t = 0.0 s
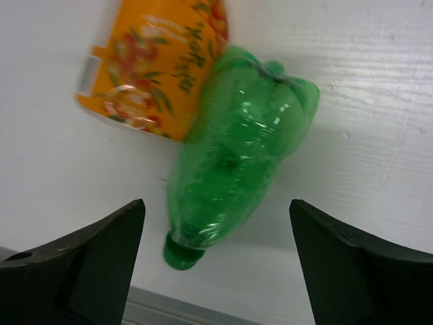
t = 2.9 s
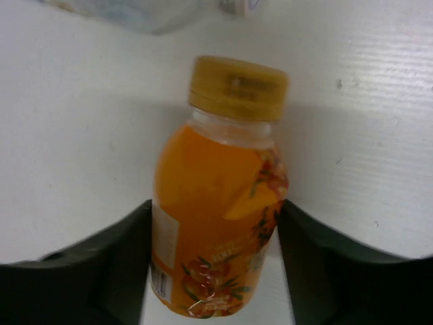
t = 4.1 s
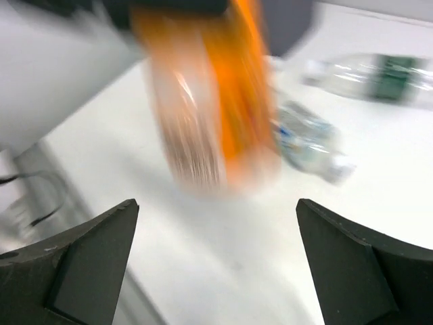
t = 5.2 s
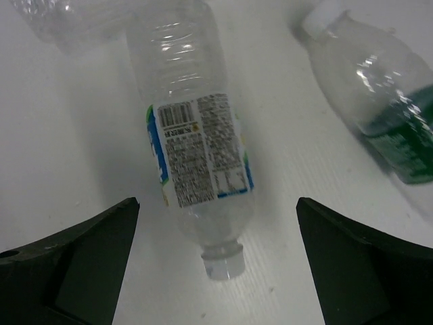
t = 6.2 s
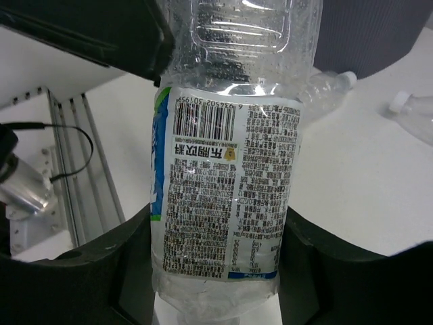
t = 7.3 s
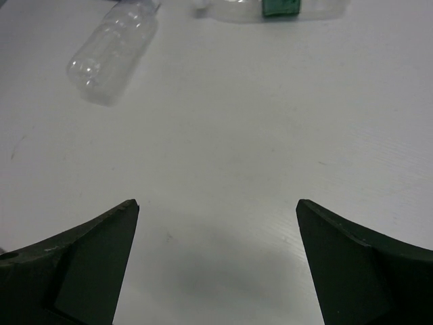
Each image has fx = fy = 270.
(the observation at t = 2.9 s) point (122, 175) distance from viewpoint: 0.19 metres
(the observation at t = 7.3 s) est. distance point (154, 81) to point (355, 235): 0.38 metres
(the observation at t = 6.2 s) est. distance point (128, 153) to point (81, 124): 0.16 metres
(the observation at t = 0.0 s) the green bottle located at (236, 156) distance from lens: 0.12 metres
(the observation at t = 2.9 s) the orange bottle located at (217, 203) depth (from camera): 0.10 metres
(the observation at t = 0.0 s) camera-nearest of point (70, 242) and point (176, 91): point (70, 242)
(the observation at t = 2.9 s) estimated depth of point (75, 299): 0.06 metres
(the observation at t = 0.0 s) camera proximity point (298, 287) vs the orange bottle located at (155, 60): the orange bottle located at (155, 60)
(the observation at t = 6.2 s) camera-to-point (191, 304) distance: 0.11 metres
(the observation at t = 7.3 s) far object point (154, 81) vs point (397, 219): point (154, 81)
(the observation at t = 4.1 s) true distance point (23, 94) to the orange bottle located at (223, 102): 0.74 metres
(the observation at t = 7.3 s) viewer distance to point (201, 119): 0.37 metres
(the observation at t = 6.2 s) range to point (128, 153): 0.48 metres
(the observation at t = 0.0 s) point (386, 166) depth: 0.16 metres
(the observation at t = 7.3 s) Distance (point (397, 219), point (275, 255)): 0.14 metres
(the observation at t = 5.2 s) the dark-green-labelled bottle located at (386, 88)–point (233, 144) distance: 0.13 metres
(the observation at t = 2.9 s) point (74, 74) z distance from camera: 0.17 metres
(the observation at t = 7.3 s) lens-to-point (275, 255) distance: 0.29 metres
